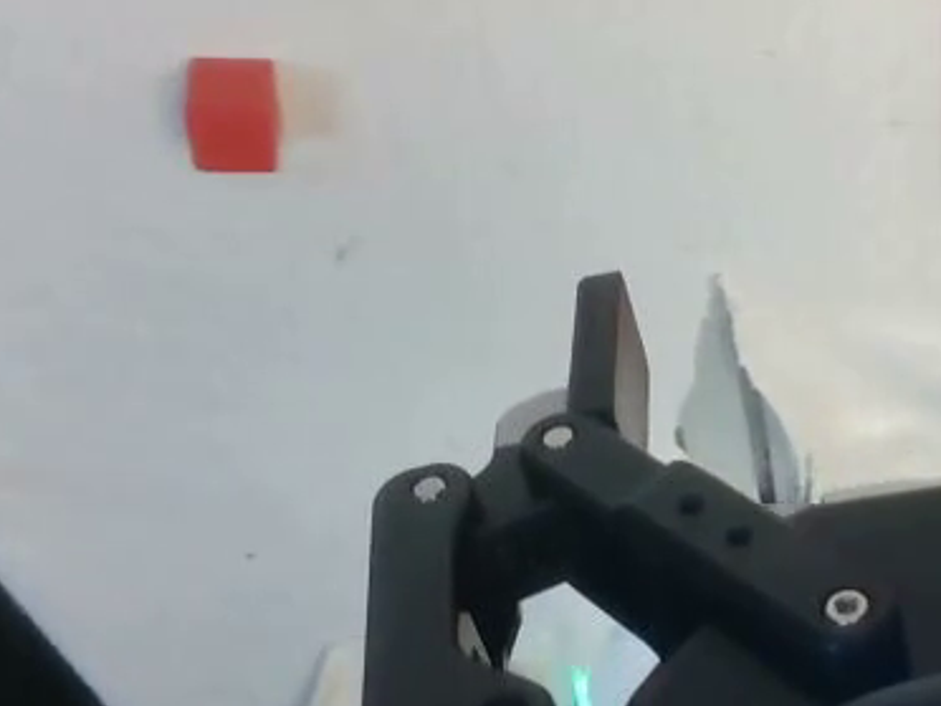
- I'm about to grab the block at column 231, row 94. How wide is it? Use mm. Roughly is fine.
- 31 millimetres
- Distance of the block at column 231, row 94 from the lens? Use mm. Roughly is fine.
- 543 millimetres
